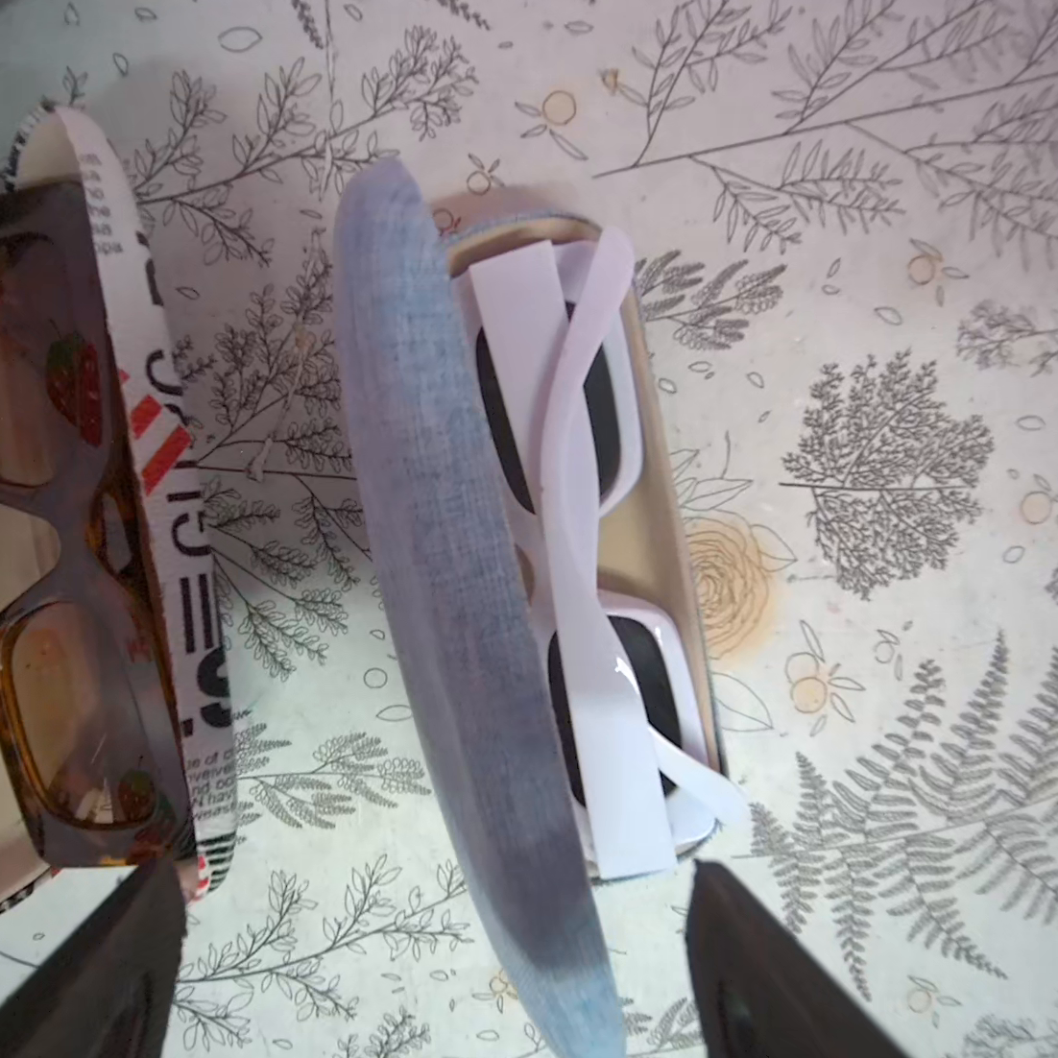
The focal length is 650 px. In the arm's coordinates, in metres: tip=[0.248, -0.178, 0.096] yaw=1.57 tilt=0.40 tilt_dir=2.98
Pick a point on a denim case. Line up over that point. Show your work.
Denim case: at (449, 571)
Going straight down, the gripper lands at: (450, 876)
Error right in the picture ≈ 0.000 m
Error up in the picture ≈ 0.042 m
Picture right, in the arm's axes = (cos(yaw), sin(yaw)) = (cos(1.57), sin(1.57)) = (0.001, 1.000)
Picture up, in the arm's axes = (-sin(yaw), cos(yaw)) = (-1.000, 0.001)
Move = error right × picture right + error up × picture up = 0.000 × (0.001, 1.000) + 0.042 × (-1.000, 0.001) = (-0.042, 0.000) m
Target = tip + move = (0.248, -0.178) + (-0.042, 0.000) = (0.206, -0.178) m
Length of the move = √((-0.042)² + 0.000²) = 0.042 m
Lined up to begin with (within 0.02 m)? 0.042 ≥ 0.02, so no
